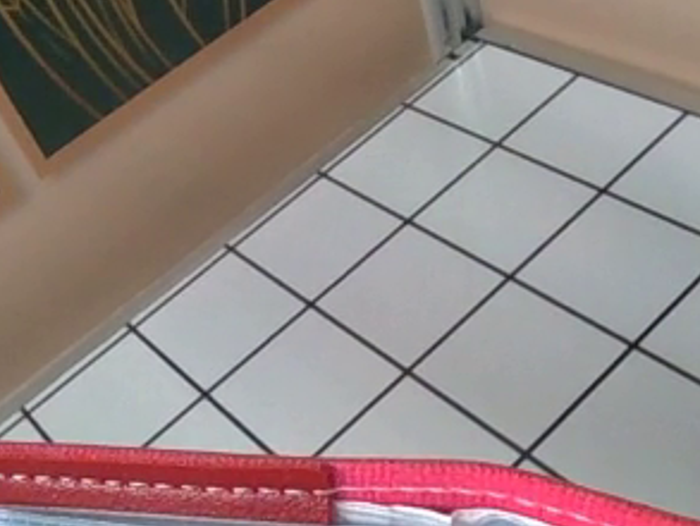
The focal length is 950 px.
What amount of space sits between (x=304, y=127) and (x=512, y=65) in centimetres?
18.6

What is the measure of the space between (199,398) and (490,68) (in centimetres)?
38.5

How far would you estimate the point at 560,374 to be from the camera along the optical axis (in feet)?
1.931

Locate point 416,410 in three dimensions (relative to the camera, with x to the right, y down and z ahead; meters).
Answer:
(0.041, 0.093, 0.595)

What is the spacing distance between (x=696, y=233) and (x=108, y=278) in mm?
448

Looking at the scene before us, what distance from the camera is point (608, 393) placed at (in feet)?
1.872

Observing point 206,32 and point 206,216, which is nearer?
point 206,32

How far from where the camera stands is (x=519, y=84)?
2.613ft

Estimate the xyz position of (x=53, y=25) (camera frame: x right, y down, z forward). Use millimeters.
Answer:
(-208, -167, 658)

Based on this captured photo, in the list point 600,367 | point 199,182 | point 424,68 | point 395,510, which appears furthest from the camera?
point 424,68

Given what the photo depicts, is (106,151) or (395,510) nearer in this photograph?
(395,510)

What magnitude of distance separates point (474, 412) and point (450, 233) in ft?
0.525

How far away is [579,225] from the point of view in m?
0.671

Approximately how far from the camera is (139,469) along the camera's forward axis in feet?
0.322

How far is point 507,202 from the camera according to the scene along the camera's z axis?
0.703 metres

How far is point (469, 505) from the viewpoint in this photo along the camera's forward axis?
0.292 feet

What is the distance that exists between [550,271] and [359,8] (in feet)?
1.056

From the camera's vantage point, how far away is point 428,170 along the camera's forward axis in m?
0.751

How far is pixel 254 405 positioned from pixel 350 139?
0.270m

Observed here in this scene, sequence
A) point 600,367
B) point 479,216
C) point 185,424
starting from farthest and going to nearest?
1. point 479,216
2. point 185,424
3. point 600,367

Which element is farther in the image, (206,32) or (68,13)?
(206,32)

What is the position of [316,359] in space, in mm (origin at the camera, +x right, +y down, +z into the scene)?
(-23, 66, 643)

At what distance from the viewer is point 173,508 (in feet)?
0.318
